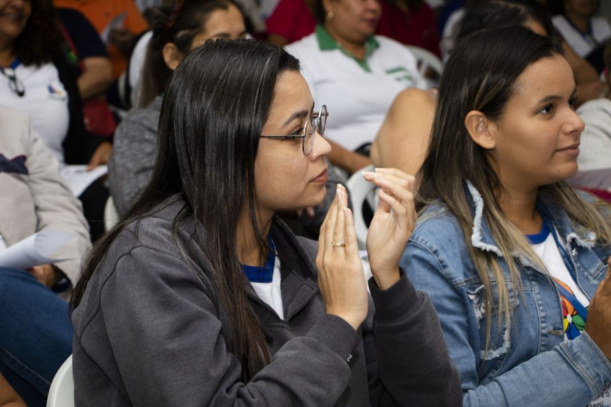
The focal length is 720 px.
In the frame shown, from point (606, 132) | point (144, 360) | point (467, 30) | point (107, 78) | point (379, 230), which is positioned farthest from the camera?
point (107, 78)

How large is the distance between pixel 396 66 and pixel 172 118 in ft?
7.57

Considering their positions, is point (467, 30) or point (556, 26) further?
point (556, 26)

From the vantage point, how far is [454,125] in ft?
5.70

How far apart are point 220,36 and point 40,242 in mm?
1055

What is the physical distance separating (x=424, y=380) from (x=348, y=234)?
1.01 ft

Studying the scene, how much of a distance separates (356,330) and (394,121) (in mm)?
1178

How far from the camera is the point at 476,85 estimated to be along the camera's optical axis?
1703 mm

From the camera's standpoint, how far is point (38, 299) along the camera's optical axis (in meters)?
1.67

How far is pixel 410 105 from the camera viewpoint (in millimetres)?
2297

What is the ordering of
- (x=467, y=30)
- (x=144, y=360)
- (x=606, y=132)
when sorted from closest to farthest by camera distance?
(x=144, y=360), (x=606, y=132), (x=467, y=30)

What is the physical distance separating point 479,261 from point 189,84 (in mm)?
718

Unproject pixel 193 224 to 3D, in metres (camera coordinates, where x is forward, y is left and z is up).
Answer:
(1.28, 0.20, -0.04)

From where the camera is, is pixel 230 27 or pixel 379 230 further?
pixel 230 27

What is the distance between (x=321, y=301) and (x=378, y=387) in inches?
8.4

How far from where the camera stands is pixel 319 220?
2.39m

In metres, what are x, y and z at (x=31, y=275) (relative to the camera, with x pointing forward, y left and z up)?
(1.73, 0.66, -0.17)

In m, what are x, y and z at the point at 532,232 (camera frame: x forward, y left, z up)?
(1.75, -0.55, -0.07)

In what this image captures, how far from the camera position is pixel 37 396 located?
1.63 meters

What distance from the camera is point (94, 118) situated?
11.8 feet

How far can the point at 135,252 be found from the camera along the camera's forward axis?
3.83 ft

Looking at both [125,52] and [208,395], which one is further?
[125,52]

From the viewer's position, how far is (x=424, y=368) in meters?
1.31
